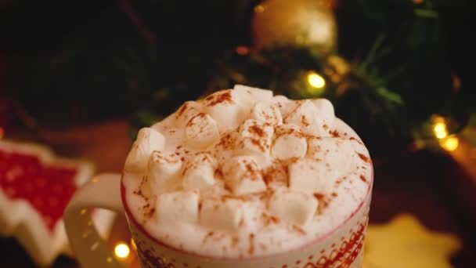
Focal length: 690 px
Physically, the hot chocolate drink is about 85 millimeters in length.
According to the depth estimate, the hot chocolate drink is 229 millimeters from the camera.
